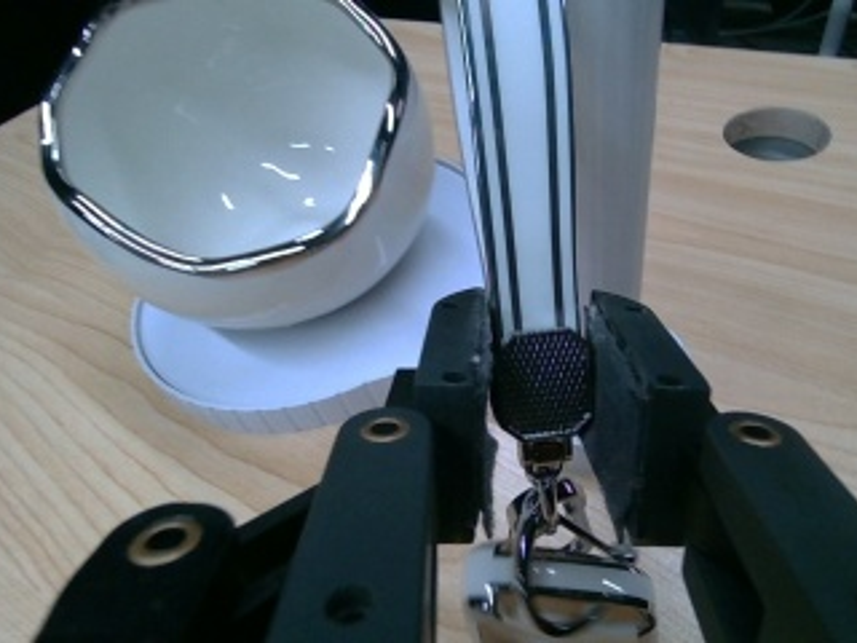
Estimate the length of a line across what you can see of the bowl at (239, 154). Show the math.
Real span ≈ 12.7 cm
Edge pixels: (44, 164), (432, 164)
Apparent span = 432 - 44 = 388 px
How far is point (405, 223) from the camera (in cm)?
21.1
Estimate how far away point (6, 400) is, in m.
0.25
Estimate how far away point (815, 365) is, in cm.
20.2
